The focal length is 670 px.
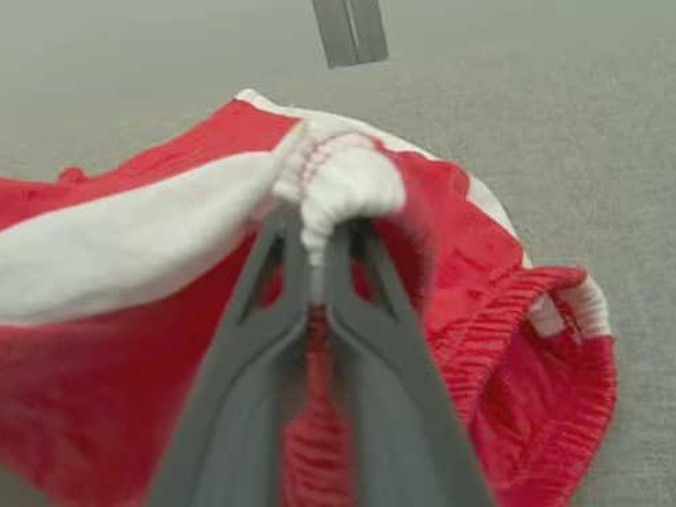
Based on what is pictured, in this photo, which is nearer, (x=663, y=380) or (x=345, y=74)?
(x=663, y=380)

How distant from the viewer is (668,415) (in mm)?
217

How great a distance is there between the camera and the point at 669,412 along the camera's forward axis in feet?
0.71

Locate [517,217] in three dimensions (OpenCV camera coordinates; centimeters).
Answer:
(7.6, -1.6, 29.4)

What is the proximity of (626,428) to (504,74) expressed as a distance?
0.25 metres

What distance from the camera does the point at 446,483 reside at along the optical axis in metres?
0.06

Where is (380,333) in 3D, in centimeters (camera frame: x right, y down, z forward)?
(0.5, 0.9, 7.8)

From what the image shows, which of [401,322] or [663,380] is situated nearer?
[401,322]

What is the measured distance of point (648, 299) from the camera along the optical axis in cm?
24.9

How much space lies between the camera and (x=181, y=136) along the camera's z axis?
427 millimetres

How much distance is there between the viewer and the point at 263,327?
0.260 feet

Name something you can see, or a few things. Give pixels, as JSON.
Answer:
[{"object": "elastic waistband", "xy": [524, 319]}]

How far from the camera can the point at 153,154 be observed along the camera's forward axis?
0.41 meters

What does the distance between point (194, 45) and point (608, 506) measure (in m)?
0.72

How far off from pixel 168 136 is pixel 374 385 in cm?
39.3

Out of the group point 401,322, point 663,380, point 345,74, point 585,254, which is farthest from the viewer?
point 345,74

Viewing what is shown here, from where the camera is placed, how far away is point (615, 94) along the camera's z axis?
357 mm

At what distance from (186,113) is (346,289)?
1.333 ft
